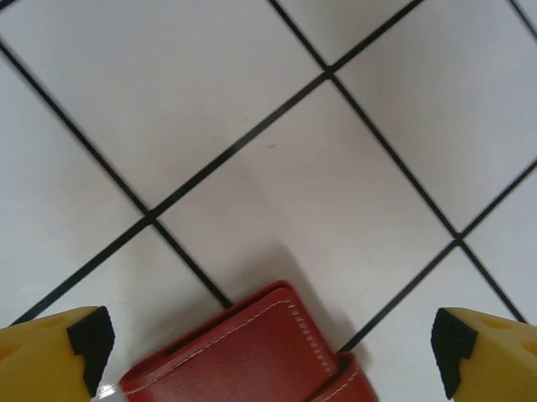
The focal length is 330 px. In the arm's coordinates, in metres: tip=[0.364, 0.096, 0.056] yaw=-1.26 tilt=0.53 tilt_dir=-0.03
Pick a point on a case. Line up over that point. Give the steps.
Case: at (252, 352)
Where the gripper would land: (252, 293)
Gap right in the picture ≈ -0.001 m
Gap up in the picture ≈ -0.021 m
Picture right, in the arm's axes = (cos(yaw), sin(yaw)) = (cos(-1.26), sin(-1.26)) = (0.306, -0.952)
Picture up, in the arm's axes = (-sin(yaw), cos(yaw)) = (0.952, 0.306)
Move = gap right × picture right + gap up × picture up = -0.001 × (0.306, -0.952) + (-0.021) × (0.952, 0.306) = (-0.020, -0.005) m
Target = tip + move = (0.364, 0.096) + (-0.020, -0.005) = (0.344, 0.091) m
Length of the move = √((-0.020)² + (-0.005)²) = 0.021 m
Lined up already (within 0.02 m)? 0.021 ≥ 0.02, so no
